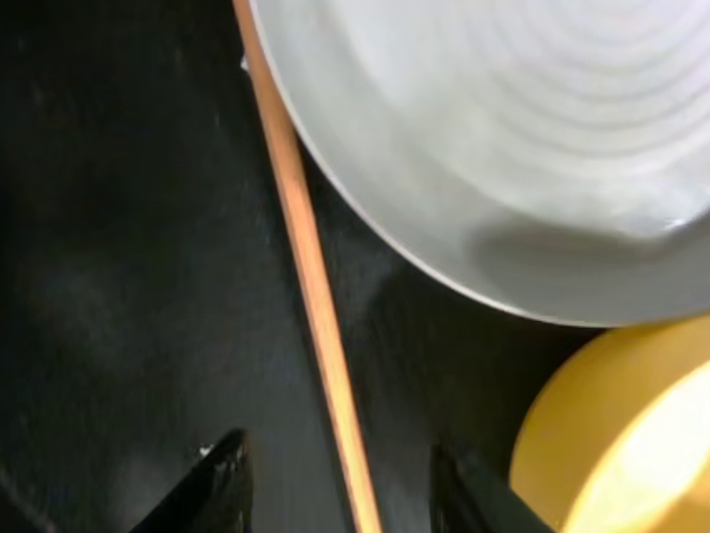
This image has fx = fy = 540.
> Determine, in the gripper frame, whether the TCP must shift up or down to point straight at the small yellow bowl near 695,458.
Shift down.
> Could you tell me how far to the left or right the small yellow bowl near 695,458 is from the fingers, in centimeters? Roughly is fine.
From here, 11 cm right.
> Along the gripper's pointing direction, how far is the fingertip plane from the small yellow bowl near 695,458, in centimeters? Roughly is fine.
About 6 cm.
